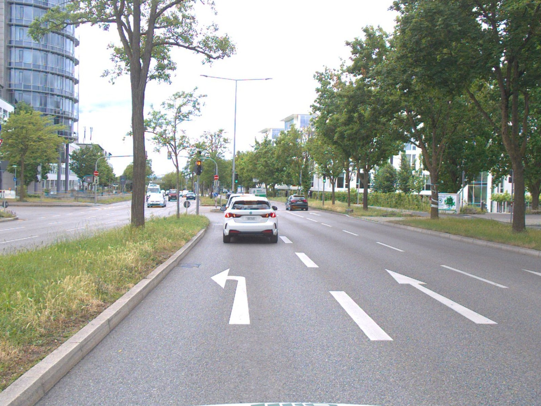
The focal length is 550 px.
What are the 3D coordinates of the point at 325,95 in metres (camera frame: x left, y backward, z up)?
(-4.24, -42.04, 7.80)

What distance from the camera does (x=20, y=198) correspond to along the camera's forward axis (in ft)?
198

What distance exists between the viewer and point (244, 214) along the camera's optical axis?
57.1 ft

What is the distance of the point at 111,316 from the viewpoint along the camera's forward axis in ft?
20.8

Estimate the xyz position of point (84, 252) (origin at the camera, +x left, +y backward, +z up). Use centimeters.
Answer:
(316, -932, -80)

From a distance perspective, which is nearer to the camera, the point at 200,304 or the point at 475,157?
the point at 200,304

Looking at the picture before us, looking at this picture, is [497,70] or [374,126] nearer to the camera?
[497,70]

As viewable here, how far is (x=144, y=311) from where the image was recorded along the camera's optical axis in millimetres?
7236

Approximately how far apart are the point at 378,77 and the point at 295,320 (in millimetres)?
13480

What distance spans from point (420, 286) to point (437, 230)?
1323 cm

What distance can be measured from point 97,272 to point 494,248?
39.5 feet

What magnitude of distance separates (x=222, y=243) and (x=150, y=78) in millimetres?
5715

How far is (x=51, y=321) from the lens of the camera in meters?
5.95

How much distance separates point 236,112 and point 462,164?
65.5ft

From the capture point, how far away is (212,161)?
248 ft

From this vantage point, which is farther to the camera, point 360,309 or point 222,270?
point 222,270

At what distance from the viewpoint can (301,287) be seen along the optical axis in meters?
9.23

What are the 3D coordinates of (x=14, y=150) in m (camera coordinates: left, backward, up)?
(27.60, -59.08, 5.37)

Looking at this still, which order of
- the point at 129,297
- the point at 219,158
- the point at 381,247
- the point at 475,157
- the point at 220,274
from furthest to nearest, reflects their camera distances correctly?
the point at 219,158
the point at 475,157
the point at 381,247
the point at 220,274
the point at 129,297

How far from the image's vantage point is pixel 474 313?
7.31 metres

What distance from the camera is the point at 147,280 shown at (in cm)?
892

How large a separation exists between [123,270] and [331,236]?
12.7 meters

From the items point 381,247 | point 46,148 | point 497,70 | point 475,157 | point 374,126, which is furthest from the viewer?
point 46,148
